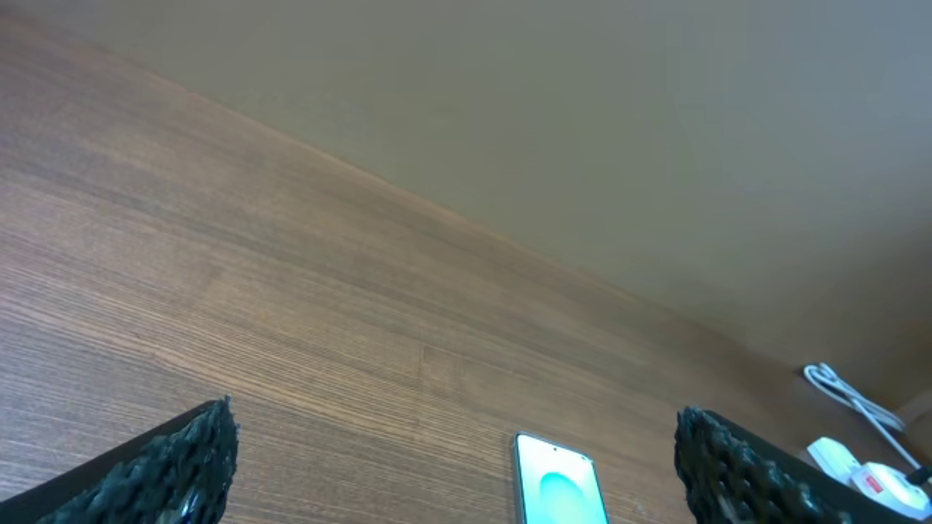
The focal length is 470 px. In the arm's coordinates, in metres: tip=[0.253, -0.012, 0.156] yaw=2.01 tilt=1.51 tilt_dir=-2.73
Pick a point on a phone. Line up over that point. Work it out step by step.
Phone: at (558, 494)
Spot straight below the gripper: below the picture
Error right in the picture ≈ 0.156 m
Error up in the picture ≈ 0.133 m
Picture right, in the arm's axes = (cos(yaw), sin(yaw)) = (cos(2.01), sin(2.01)) = (-0.425, 0.905)
Picture up, in the arm's axes = (-sin(yaw), cos(yaw)) = (-0.905, -0.425)
Move = error right · picture right + error up · picture up = 0.156 · (-0.425, 0.905) + 0.133 · (-0.905, -0.425) = (-0.187, 0.085) m
Goal = tip + move = (0.253, -0.012) + (-0.187, 0.085) = (0.066, 0.073) m
Length of the move = √((-0.187)² + 0.085²) = 0.205 m
Lined up before moving (within 0.02 m)? 0.205 ≥ 0.02, so no
